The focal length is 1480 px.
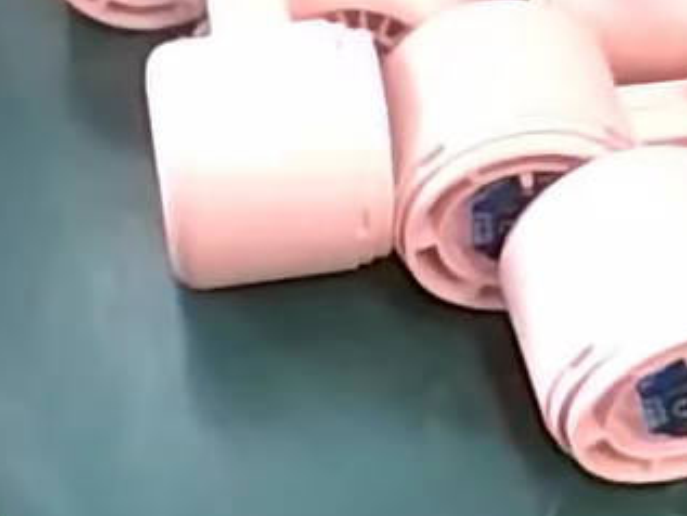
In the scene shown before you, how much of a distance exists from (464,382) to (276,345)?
4.6 centimetres

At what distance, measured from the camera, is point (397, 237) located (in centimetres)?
34.1

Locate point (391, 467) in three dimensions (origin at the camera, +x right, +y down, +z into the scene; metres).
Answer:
(0.011, 0.047, 0.332)

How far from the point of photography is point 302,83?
0.340 m

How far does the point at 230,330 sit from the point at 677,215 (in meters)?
0.110

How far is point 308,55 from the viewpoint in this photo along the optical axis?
34.3 cm

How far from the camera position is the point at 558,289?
0.331 metres

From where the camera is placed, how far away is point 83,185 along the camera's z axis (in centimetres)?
39.2

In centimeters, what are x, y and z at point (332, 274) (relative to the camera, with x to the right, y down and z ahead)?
(-0.3, 0.4, 35.8)

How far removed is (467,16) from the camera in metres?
0.347

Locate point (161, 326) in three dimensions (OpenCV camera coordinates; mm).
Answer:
(-44, 17, 358)

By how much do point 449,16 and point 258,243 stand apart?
2.72 inches

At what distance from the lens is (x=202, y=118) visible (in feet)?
1.123

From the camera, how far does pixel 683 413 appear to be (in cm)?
31.0

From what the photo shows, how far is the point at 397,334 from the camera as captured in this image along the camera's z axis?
35.9 cm
